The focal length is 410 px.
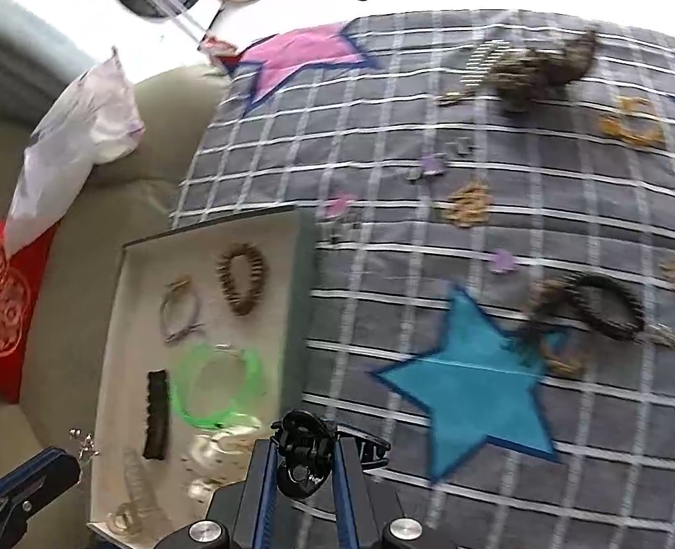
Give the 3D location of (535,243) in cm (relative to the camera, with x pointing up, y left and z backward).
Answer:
(2.6, -13.9, -26.4)

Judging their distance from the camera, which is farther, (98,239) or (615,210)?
(98,239)

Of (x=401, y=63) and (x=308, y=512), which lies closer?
(x=308, y=512)

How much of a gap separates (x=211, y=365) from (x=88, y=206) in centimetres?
54.1

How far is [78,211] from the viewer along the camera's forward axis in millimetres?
682

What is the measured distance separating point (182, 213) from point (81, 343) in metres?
0.336

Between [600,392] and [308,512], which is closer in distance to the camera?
[600,392]

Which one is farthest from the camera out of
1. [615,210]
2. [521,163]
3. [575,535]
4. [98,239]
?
[98,239]

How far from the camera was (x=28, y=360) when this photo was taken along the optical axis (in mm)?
639

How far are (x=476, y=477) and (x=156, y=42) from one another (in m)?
1.451

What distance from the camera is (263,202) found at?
36.9cm

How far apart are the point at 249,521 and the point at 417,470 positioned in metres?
0.193

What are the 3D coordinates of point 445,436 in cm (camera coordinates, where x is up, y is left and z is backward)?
(-10.0, -7.1, -24.0)

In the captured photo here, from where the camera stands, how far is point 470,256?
27.9 cm

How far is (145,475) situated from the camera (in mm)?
305

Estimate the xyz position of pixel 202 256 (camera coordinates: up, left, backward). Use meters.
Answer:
(0.019, 0.124, -0.366)

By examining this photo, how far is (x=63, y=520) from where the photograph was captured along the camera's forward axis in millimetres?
466

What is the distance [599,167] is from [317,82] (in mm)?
289

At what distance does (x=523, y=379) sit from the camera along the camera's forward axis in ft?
0.772

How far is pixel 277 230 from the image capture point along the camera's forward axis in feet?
1.087

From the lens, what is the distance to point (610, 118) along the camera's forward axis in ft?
0.887

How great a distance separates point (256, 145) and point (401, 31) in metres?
0.209

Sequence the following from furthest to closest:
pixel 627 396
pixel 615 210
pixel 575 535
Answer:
pixel 615 210, pixel 627 396, pixel 575 535
